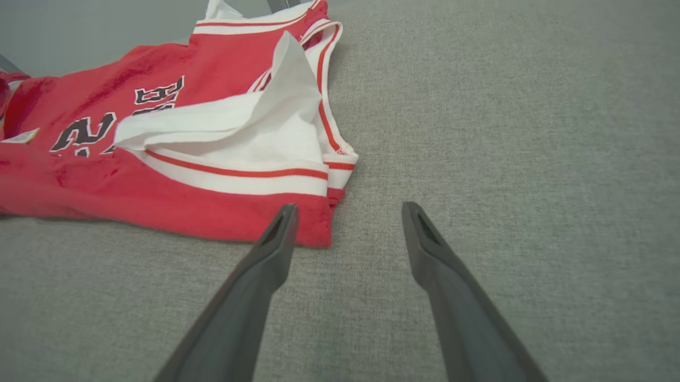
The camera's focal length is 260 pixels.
whats closer to the camera point <460, 38> or point <388, 115>
Tell me briefly.

The closer one is point <388, 115>.

whats closer to the camera point <308, 109> or point <172, 68>
Tell me briefly.

The closer one is point <308, 109>.

whats closer to the camera point <125, 220> or point <354, 209>
Tell me briefly.

The closer one is point <354, 209>.

